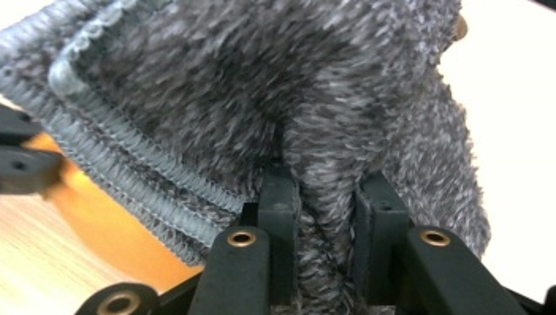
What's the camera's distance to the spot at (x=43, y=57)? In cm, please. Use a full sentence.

The z-distance from the camera to the spot at (x=43, y=57) is 6.5 centimetres.

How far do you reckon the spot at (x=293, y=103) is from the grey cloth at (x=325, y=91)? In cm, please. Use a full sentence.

The segment joining the spot at (x=293, y=103) and the grey cloth at (x=325, y=91) has a length of 0.9 centimetres.

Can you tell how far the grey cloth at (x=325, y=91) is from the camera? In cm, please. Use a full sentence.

From the lens, the grey cloth at (x=325, y=91) is about 7.9 centimetres away.

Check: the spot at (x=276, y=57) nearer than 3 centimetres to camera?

No

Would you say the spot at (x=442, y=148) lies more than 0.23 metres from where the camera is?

No

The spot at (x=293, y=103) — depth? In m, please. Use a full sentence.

The distance between the lens and the spot at (x=293, y=103) is 0.084 metres.

